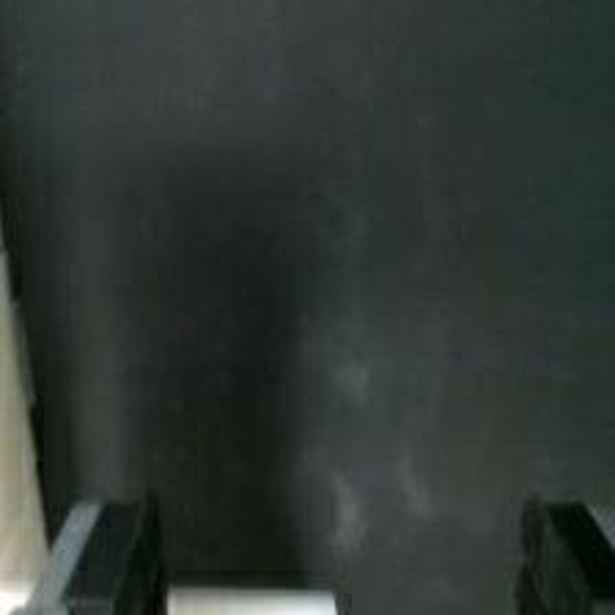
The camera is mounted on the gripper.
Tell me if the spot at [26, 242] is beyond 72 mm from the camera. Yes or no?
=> Yes.
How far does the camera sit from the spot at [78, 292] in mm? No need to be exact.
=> 164 mm.
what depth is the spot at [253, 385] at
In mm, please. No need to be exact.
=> 176 mm.
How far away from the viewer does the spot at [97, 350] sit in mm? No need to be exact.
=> 169 mm.
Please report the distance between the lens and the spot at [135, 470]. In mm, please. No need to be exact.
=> 182 mm.
